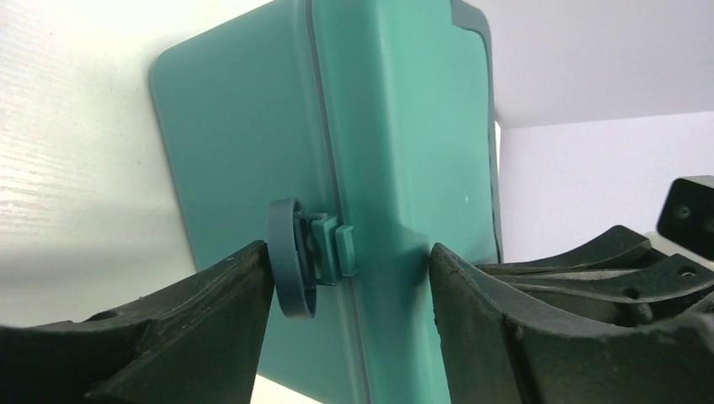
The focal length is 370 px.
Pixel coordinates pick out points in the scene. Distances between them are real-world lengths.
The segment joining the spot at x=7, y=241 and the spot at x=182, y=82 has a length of 4 in.
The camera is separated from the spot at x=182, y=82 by 7 in.
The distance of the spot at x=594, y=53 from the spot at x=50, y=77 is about 28 in.
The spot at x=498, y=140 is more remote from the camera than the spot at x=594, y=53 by 13 in.
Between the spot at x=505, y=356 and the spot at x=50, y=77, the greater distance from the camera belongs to the spot at x=50, y=77.
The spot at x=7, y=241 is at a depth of 6 in.
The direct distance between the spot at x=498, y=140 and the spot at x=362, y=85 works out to 34 in.
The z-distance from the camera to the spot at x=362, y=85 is 5 in.
